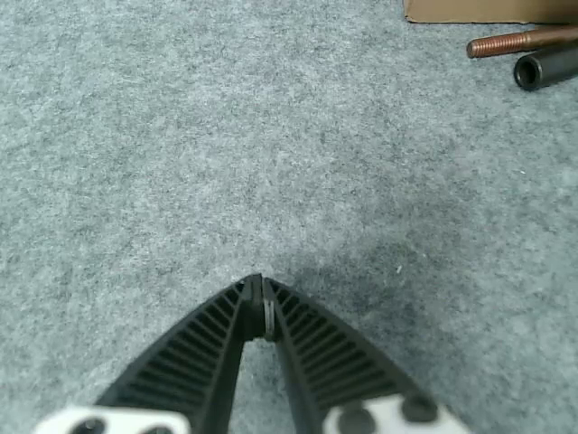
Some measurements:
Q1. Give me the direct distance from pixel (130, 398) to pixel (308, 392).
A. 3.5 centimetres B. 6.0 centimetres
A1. A

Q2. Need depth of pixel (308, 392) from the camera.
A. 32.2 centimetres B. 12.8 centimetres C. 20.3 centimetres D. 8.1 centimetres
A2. D

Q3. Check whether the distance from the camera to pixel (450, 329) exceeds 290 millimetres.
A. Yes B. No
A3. B

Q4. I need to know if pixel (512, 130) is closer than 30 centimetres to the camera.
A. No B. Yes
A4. B

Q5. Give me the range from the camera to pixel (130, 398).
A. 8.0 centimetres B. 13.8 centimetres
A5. A

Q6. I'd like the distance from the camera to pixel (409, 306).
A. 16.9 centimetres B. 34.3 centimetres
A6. A

